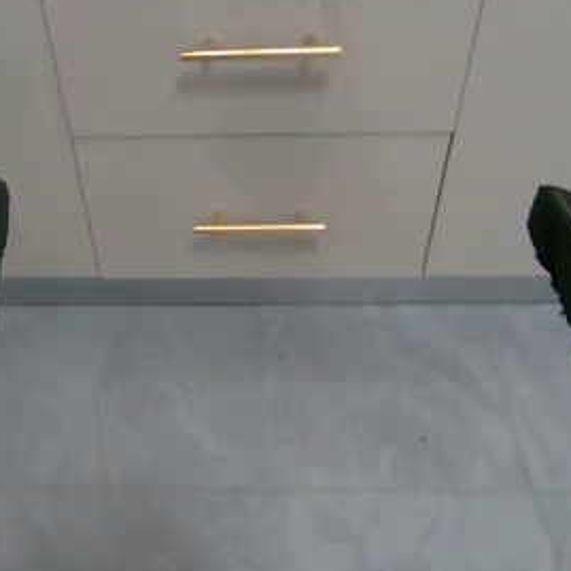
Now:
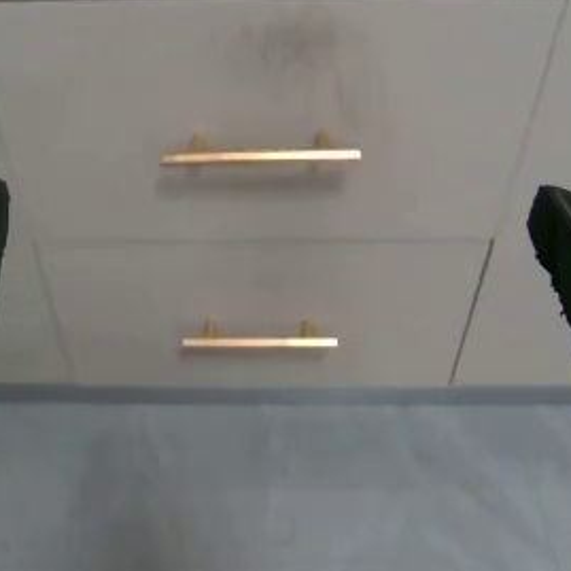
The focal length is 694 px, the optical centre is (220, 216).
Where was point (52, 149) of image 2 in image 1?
[91, 51]
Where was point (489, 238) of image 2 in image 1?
[450, 132]
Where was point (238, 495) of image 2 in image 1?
[243, 364]
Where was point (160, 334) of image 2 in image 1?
[176, 227]
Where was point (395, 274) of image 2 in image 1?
[373, 166]
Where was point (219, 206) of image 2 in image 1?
[227, 103]
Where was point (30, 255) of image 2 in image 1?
[69, 150]
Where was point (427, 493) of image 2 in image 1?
[403, 361]
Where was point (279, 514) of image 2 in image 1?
[277, 378]
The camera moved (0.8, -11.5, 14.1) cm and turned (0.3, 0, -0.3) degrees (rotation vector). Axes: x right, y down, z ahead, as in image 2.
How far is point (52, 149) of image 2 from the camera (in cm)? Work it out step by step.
In image 1: (91, 51)
Lens distortion: small
Without the rotation = (91, 51) rotated by (-0.3, 0, 0.3) degrees = (92, 54)
Shift in y = 54 - 149 = -95 px
Pixels from centre = 54 - 216 = -162 px
Depth = (focal length × move down - pixels from centre × move ahead) / shift = (694 × (-11.5) - (-162) × 14.1) / (-95) = (-7981 - (-2284.2)) / (-95) = -5696.8 / (-95) = 60.0 cm
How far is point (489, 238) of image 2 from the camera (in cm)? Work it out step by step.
In image 1: (450, 132)
Lens distortion: small
Without the rotation = (450, 132) rotated by (-0.3, 0, 0.3) degrees = (450, 137)
Shift in y = 137 - 238 = -101 px
Pixels from centre = 137 - 216 = -79 px
Depth = (focal length × move down - pixels from centre × move ahead) / shift = (694 × (-11.5) - (-79) × 14.1) / (-101) = (-7981 - (-1113.9)) / (-101) = -6867.1 / (-101) = 68.0 cm
